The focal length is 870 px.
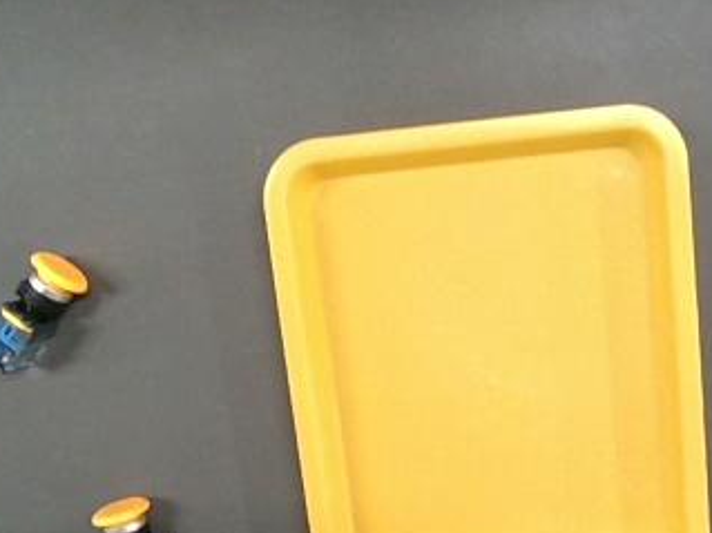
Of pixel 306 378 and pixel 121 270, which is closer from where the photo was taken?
pixel 306 378

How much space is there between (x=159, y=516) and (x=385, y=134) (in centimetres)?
30.7

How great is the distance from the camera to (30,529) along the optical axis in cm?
62.0

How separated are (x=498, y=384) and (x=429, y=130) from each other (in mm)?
171

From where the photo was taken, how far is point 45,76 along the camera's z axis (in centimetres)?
59.7

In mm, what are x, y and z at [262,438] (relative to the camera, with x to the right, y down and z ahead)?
(-64, 119, 595)

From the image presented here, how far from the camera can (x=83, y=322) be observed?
1.988 ft

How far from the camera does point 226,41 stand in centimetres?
58.1

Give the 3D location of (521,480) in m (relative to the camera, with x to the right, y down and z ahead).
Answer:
(0.112, 0.146, 0.569)

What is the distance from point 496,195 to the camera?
1.841 feet

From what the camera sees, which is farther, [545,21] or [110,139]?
[110,139]

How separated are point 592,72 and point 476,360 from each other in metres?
0.20

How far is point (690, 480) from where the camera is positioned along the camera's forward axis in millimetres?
534

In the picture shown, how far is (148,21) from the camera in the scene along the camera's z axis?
587mm

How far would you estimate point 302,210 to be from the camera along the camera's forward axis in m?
0.57

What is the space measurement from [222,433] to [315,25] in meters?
0.28

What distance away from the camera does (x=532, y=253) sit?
1.838 feet

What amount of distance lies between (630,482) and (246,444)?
26.5 centimetres

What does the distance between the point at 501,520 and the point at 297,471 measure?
144 millimetres

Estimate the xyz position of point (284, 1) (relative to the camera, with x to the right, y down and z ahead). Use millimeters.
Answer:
(-43, -166, 575)
